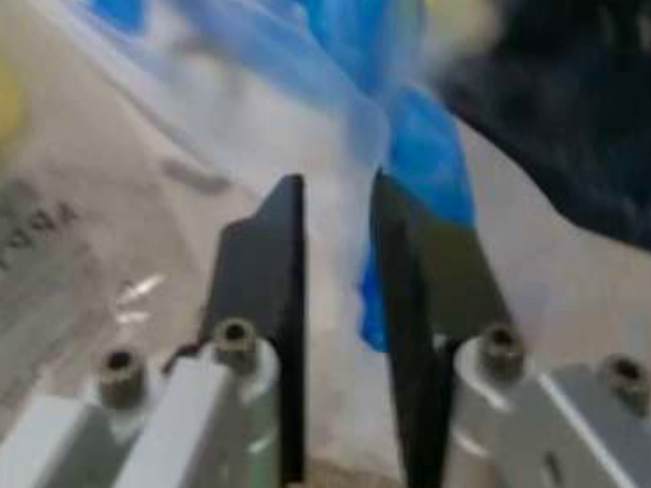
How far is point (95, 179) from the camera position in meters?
0.30

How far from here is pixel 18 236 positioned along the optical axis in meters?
0.30

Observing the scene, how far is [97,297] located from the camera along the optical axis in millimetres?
348

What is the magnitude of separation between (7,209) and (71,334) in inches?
2.90

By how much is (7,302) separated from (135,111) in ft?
0.41

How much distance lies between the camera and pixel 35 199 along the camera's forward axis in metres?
0.30

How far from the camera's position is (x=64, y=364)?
344 millimetres

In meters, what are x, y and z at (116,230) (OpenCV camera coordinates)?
(-0.121, -0.006, 0.327)

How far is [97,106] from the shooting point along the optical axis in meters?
0.26

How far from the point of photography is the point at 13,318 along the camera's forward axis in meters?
0.31

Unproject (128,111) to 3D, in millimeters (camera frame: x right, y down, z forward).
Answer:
(-90, -46, 258)

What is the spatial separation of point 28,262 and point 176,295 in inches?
3.73

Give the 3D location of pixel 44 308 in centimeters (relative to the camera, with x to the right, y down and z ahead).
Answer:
(-16.2, 2.8, 32.6)

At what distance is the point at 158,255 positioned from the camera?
0.34 metres

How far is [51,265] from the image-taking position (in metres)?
0.32
